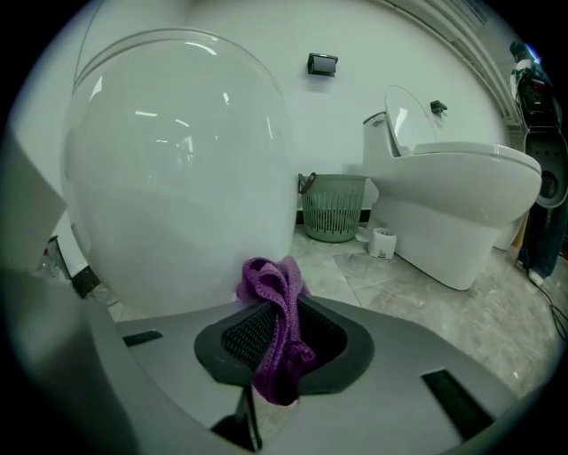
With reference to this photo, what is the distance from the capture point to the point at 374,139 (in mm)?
493

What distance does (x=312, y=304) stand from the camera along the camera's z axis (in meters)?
0.08

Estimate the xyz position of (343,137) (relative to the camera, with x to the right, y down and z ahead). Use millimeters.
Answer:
(365, -572, 721)

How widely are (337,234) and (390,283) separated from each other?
1.018ft

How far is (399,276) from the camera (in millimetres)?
362

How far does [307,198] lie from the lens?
605 millimetres

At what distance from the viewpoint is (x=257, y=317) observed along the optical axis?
0.07m

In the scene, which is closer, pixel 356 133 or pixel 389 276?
pixel 389 276

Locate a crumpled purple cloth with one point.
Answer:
(286, 334)

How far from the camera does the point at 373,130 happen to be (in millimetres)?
481

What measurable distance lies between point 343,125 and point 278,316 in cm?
100.6

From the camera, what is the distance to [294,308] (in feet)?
0.29

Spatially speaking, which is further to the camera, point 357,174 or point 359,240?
point 357,174

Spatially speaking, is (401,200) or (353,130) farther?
(353,130)

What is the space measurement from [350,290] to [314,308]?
1.123 feet

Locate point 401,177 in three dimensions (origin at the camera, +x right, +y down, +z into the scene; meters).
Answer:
(0.434, -0.187, 0.392)

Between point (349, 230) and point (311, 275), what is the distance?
1.073ft

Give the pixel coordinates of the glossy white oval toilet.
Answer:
(169, 179)

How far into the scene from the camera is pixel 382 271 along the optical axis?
1.320ft
